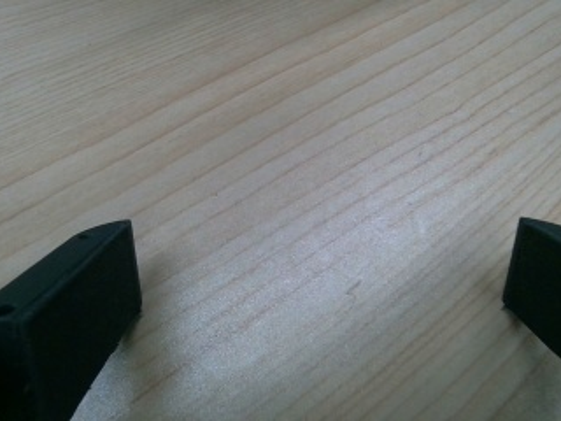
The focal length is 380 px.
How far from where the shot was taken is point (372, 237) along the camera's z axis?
0.142 m

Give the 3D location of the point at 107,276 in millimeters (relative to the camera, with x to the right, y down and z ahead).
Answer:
(-37, 14, 81)

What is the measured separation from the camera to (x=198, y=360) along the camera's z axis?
12.1 cm

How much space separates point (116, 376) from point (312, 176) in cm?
9.7

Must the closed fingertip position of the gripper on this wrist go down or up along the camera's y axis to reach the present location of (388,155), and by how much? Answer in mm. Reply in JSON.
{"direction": "up", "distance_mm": 31}

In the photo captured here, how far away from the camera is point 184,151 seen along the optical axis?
0.158m

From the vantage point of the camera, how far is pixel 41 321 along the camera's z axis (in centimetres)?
6.1

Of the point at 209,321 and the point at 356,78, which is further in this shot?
the point at 356,78

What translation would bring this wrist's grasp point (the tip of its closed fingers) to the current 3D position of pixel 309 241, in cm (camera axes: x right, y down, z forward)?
(0.1, 0.4, 2.7)

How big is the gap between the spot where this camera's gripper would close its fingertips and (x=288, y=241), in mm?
28

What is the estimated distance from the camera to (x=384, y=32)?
19.5 centimetres

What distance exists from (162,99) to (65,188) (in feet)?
0.186

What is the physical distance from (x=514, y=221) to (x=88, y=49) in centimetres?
20.6

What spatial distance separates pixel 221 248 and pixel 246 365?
4.1cm

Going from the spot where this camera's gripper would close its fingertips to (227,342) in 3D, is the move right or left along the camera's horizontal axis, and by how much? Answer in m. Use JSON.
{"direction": "left", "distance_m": 0.027}

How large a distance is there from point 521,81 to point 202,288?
174 mm

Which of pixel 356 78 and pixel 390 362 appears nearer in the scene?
pixel 390 362

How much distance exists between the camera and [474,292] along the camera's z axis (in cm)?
13.3

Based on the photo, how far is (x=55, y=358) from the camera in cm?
6.4

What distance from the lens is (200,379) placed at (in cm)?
11.9

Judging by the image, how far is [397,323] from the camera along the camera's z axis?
0.418 feet

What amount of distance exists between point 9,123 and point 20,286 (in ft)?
0.443

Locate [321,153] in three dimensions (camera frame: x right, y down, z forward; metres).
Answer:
(0.017, -0.024, 0.159)

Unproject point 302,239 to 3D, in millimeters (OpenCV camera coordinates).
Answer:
(8, 11, 141)
